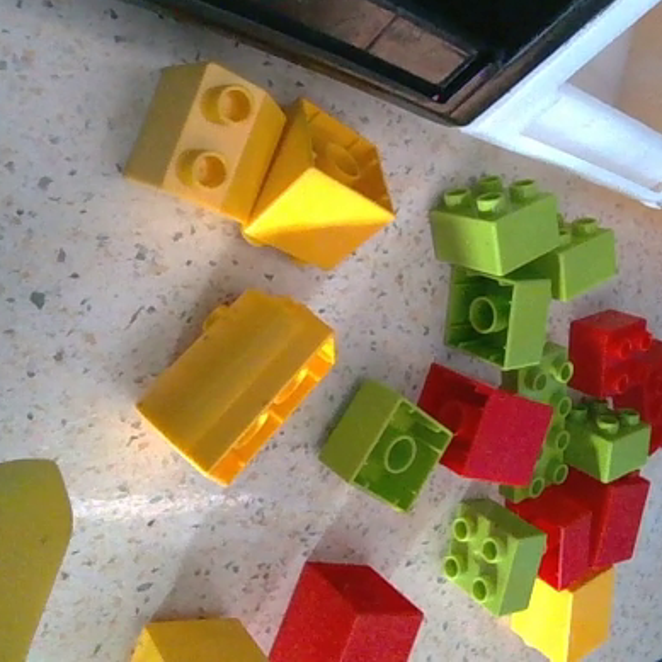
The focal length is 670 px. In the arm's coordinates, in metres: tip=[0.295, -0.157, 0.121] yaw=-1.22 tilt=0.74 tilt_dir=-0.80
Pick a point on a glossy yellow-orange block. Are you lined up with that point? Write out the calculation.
Glossy yellow-orange block: at (264, 351)
Spot straight below the gripper: (130, 320)
Error right in the image ≈ 0.024 m
Error up in the image ≈ -0.005 m
Image right, in the arm's axes = (cos(yaw), sin(yaw)) = (cos(-1.22), sin(-1.22)) = (0.344, -0.939)
Image up, in the arm's axes = (-sin(yaw), cos(yaw)) = (0.939, 0.344)
Move = error right · image right + error up · image up = 0.024 · (0.344, -0.939) + (-0.005) · (0.939, 0.344) = (0.004, -0.024) m
Target = tip + move = (0.295, -0.157) + (0.004, -0.024) = (0.299, -0.181) m
Length of the move = √(0.004² + (-0.024)²) = 0.024 m
Lined up (within 0.02 m)? 0.024 ≥ 0.02, so no
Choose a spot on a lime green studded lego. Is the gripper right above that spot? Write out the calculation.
Lime green studded lego: at (494, 555)
Spot straight below the gripper: (130, 320)
Error right in the image ≈ 0.121 m
Error up in the image ≈ -0.110 m
Image right, in the arm's axes = (cos(yaw), sin(yaw)) = (cos(-1.22), sin(-1.22)) = (0.344, -0.939)
Image up, in the arm's axes = (-sin(yaw), cos(yaw)) = (0.939, 0.344)
Move = error right · image right + error up · image up = 0.121 · (0.344, -0.939) + (-0.110) · (0.939, 0.344) = (-0.062, -0.151) m
Target = tip + move = (0.295, -0.157) + (-0.062, -0.151) = (0.233, -0.308) m
Length of the move = √((-0.062)² + (-0.151)²) = 0.163 m
Lined up (within 0.02 m)? 0.163 ≥ 0.02, so no
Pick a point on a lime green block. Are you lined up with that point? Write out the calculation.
Lime green block: at (490, 228)
Spot straight below the gripper: (130, 320)
Error right in the image ≈ 0.105 m
Error up in the image ≈ 0.019 m
Image right, in the arm's axes = (cos(yaw), sin(yaw)) = (cos(-1.22), sin(-1.22)) = (0.344, -0.939)
Image up, in the arm's axes = (-sin(yaw), cos(yaw)) = (0.939, 0.344)
Move = error right · image right + error up · image up = 0.105 · (0.344, -0.939) + 0.019 · (0.939, 0.344) = (0.054, -0.092) m
Target = tip + move = (0.295, -0.157) + (0.054, -0.092) = (0.349, -0.249) m
Length of the move = √(0.054² + (-0.092)²) = 0.107 m
Lined up (within 0.02 m)? 0.107 ≥ 0.02, so no
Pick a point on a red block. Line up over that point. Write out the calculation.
Red block: at (346, 615)
Spot straight below the gripper: (130, 320)
Error right in the image ≈ 0.051 m
Error up in the image ≈ -0.101 m
Image right, in the arm's axes = (cos(yaw), sin(yaw)) = (cos(-1.22), sin(-1.22)) = (0.344, -0.939)
Image up, in the arm's axes = (-sin(yaw), cos(yaw)) = (0.939, 0.344)
Move = error right · image right + error up · image up = 0.051 · (0.344, -0.939) + (-0.101) · (0.939, 0.344) = (-0.077, -0.083) m
Target = tip + move = (0.295, -0.157) + (-0.077, -0.083) = (0.218, -0.240) m
Length of the move = √((-0.077)² + (-0.083)²) = 0.113 m
Lined up before the move (within 0.02 m)? 0.113 ≥ 0.02, so no
